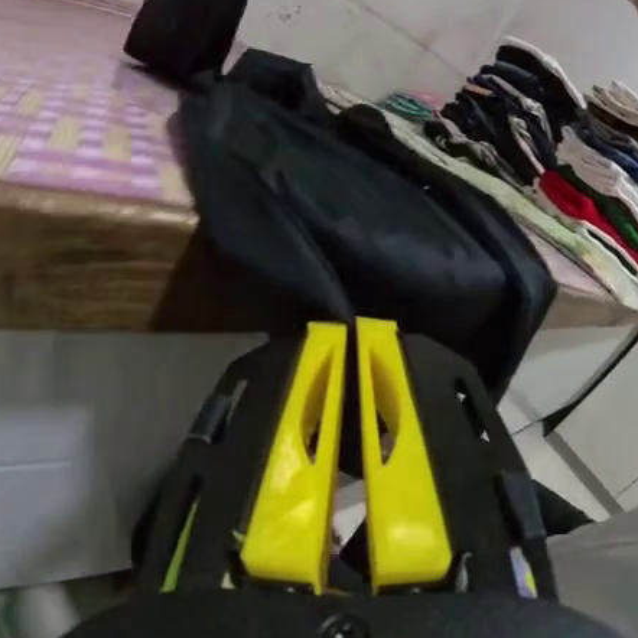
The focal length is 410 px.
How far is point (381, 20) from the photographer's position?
1755 millimetres

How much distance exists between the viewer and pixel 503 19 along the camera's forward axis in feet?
6.10

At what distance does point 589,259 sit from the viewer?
0.70m

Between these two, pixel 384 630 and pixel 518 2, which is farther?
pixel 518 2

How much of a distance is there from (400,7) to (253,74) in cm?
174.9

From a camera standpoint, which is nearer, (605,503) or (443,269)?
(443,269)

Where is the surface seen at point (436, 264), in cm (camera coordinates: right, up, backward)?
(8.0, 3.7, -26.9)

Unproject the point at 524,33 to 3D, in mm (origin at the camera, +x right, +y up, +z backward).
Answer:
(1157, 1683, -1831)

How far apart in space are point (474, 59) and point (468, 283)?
2.41 meters

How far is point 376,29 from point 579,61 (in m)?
1.11

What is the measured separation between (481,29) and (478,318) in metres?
2.43

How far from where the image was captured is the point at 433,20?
1807 millimetres

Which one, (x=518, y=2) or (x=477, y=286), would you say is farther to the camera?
(x=518, y=2)

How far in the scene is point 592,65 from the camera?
1.57 m

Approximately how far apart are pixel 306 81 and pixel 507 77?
2.547 ft

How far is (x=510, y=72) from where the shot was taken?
0.98 metres

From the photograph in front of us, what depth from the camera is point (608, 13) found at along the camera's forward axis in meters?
1.44

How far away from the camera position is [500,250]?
335mm

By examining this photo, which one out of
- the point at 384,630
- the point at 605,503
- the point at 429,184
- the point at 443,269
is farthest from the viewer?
the point at 605,503

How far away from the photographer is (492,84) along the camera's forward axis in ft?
3.36

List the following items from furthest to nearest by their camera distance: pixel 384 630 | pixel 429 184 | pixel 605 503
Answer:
pixel 605 503 > pixel 429 184 > pixel 384 630

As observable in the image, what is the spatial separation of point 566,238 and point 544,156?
46.4 centimetres

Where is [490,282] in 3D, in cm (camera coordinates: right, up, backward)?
(13.8, 3.0, -31.0)
